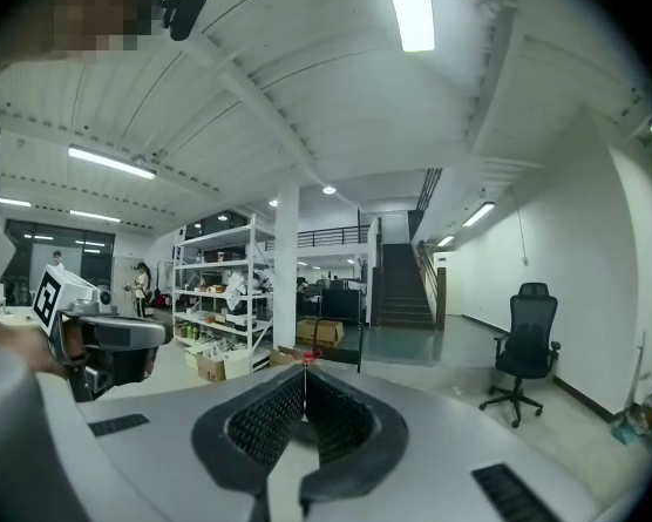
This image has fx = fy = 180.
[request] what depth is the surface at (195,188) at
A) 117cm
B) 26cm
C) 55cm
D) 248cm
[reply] D)
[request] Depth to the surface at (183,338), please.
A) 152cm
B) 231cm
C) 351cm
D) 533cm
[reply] B)
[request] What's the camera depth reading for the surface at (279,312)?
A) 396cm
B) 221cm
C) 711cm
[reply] B)
